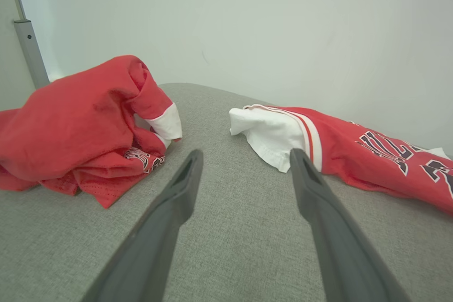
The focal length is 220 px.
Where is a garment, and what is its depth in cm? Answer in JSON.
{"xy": [67, 143], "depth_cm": 16.1}
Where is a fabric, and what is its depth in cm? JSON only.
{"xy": [39, 236], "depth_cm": 17.2}
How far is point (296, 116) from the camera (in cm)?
26.1
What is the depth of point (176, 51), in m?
0.626
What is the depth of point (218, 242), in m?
0.191
